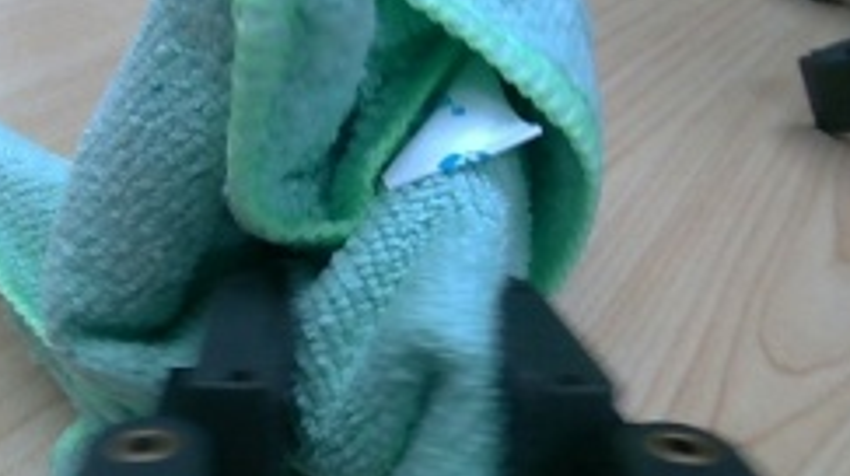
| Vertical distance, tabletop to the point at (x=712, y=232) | 0.0 cm. |
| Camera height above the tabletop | 12.1 cm. |
